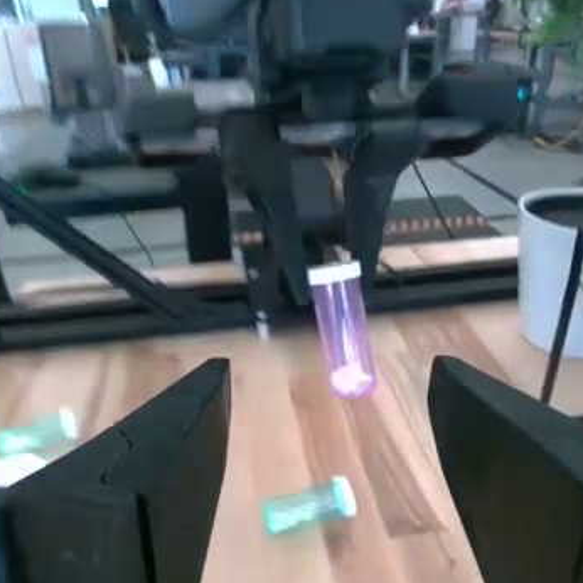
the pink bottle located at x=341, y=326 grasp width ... 23 millimetres.
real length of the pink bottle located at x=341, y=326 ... 65 millimetres.
